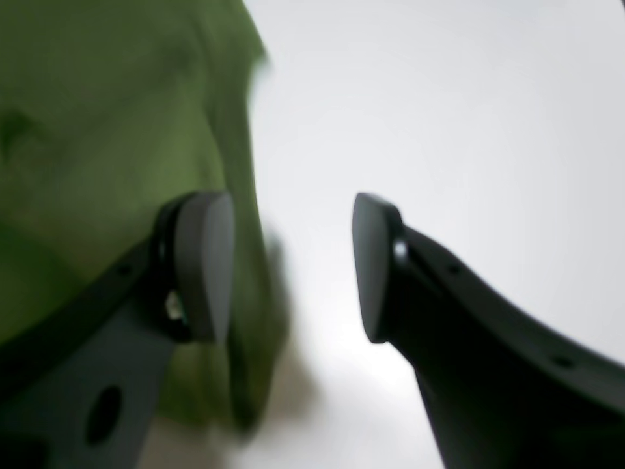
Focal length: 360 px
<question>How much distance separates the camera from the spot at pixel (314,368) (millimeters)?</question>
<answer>About 171 millimeters from the camera.</answer>
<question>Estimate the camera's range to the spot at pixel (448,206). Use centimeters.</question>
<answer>Looks like 20.0 centimeters.</answer>
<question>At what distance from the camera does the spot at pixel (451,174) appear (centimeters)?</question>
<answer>The spot at pixel (451,174) sits about 20.5 centimeters away.</answer>
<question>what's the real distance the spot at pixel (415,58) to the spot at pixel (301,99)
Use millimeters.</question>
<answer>The distance is about 77 millimeters.</answer>
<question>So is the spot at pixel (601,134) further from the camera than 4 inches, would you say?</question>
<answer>yes</answer>
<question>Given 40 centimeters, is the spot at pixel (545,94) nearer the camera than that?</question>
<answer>yes</answer>
